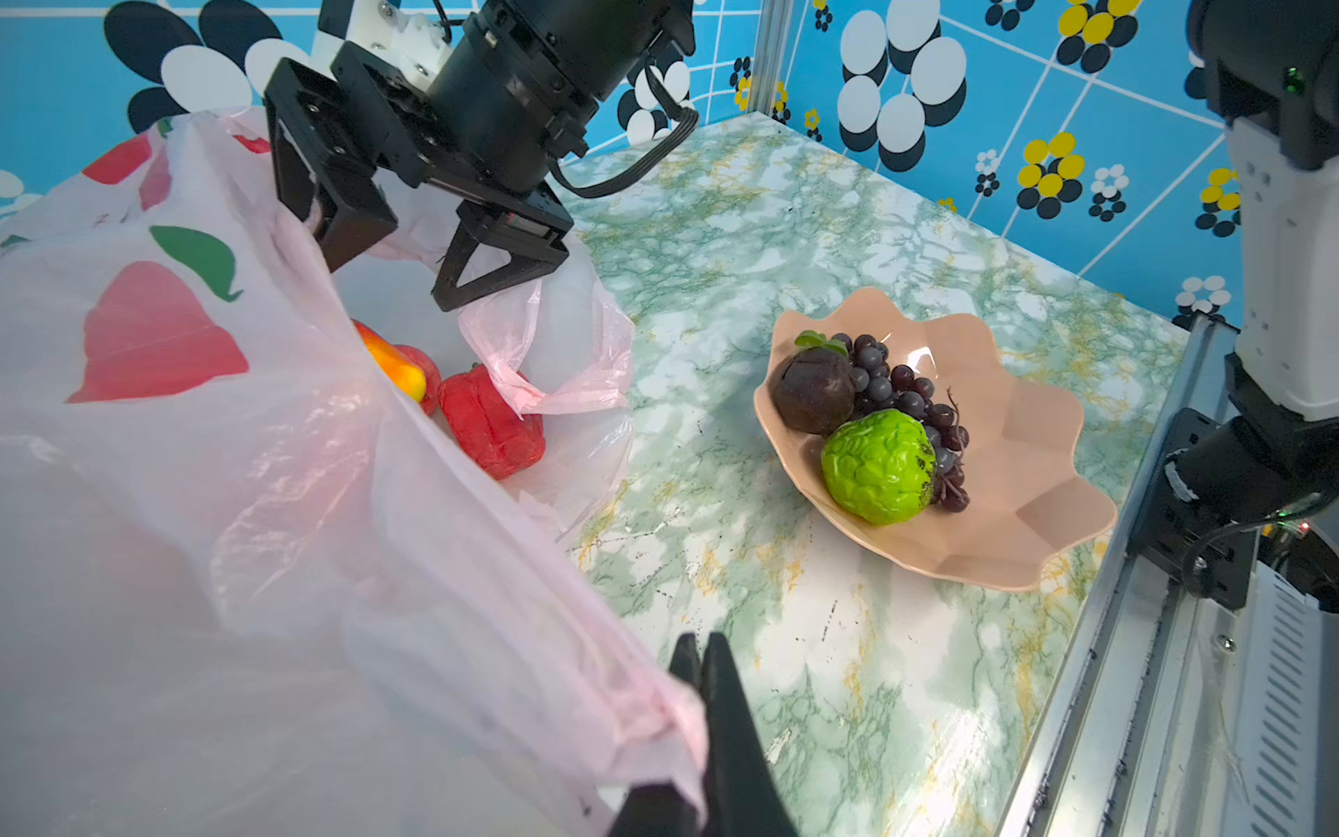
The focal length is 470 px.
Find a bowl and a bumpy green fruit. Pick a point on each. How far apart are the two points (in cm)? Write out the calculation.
Bowl: pixel (1034, 513), depth ≈ 33.0 cm
Bumpy green fruit: pixel (876, 455), depth ≈ 29.5 cm
Offset across the image ≈ 13.1 cm
Depth offset = 33.0 - 29.5 = 3.5 cm
Straight-line distance = sqrt(offset across the image^2 + depth offset^2) = sqrt(13.1^2 + 3.5^2) = 13.6 cm
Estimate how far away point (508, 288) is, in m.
0.259
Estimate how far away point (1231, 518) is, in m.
0.359
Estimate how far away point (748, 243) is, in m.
0.573
